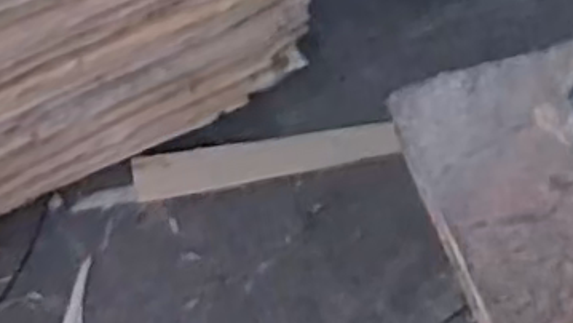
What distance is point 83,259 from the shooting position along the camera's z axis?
1.496 meters

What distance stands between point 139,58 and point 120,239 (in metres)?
0.348

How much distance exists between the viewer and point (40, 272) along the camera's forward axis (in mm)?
1487

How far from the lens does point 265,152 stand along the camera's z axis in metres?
1.651

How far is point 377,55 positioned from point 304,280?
1.532 feet

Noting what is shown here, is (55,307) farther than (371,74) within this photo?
No

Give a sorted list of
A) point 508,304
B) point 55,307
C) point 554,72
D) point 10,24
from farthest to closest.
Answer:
1. point 55,307
2. point 10,24
3. point 554,72
4. point 508,304

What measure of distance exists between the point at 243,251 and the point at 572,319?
870 millimetres

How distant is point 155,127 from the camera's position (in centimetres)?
145.7

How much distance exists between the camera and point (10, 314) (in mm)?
1452

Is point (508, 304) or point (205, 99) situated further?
point (205, 99)

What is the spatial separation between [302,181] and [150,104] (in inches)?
11.33

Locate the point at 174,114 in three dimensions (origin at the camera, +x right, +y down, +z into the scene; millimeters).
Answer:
(-170, -72, 1454)

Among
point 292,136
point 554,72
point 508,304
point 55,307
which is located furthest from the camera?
point 292,136

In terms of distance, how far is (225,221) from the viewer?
1.500 meters

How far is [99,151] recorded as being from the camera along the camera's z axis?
1423 millimetres

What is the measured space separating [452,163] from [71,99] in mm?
705

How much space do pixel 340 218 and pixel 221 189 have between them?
194 millimetres

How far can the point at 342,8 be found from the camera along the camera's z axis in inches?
68.15

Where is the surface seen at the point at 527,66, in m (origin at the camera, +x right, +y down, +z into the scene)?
(0.185, -0.073, 0.751)

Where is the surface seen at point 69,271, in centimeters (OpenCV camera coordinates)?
(-34.3, 17.3, 149.2)

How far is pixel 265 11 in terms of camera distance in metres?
1.372
